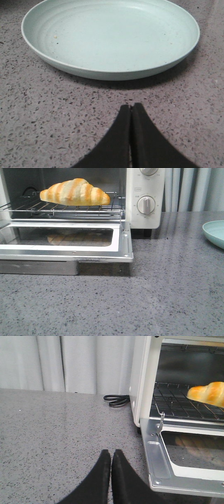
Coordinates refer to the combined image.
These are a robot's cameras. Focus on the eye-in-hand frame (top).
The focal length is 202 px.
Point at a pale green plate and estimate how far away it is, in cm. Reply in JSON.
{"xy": [110, 33], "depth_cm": 26.3}
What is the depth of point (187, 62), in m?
0.230
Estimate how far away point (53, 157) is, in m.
0.136
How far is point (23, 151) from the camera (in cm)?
13.8
